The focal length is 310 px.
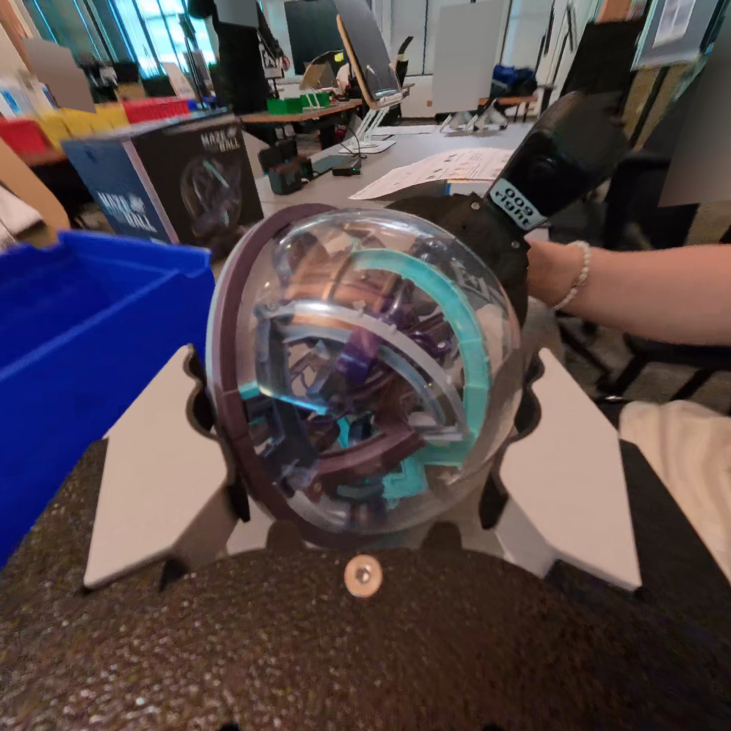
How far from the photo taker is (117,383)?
0.22m

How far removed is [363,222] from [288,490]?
0.12 meters

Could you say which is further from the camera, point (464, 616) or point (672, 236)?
point (672, 236)

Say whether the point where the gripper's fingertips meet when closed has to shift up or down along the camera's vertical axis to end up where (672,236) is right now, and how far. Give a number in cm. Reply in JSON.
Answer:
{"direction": "up", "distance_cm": 31.8}

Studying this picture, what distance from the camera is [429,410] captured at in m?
0.12

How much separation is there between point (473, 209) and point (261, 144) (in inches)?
142.06

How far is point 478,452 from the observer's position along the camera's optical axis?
5.17 inches

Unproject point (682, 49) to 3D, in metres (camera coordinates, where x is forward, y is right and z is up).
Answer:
(0.962, 0.996, 0.992)

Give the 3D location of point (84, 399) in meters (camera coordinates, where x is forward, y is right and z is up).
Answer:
(0.202, -0.185, -0.022)

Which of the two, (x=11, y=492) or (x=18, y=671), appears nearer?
(x=18, y=671)

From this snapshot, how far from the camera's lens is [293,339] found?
0.382ft

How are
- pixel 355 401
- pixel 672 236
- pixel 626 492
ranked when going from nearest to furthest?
pixel 626 492 < pixel 355 401 < pixel 672 236

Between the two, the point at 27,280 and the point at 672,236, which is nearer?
the point at 27,280

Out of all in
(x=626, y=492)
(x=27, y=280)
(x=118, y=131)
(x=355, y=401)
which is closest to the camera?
(x=626, y=492)

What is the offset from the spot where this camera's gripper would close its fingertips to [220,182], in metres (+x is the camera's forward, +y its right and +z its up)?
(0.296, -0.213, 0.253)

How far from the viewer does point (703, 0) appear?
896 millimetres

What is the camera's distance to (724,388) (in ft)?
3.76

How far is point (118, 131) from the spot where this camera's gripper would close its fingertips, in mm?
483

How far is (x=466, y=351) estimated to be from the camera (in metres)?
0.13

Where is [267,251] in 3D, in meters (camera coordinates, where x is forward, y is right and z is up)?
(0.128, -0.041, 0.048)

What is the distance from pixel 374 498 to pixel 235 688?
0.09 m

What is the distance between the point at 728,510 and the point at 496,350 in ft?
0.82

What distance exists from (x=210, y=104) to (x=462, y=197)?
521.0 cm

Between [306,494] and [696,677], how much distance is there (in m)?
0.10

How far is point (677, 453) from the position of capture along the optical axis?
266 millimetres

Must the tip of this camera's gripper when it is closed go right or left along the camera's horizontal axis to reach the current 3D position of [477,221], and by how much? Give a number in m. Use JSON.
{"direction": "right", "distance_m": 0.080}

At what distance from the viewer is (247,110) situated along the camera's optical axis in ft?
10.51
